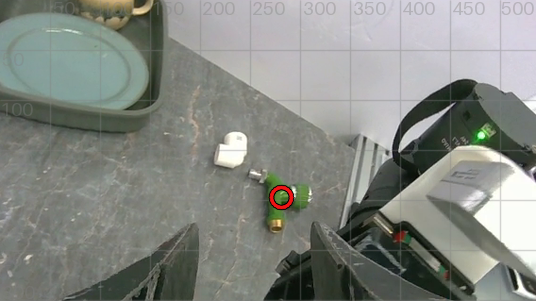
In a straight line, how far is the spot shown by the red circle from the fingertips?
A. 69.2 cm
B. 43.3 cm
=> B. 43.3 cm
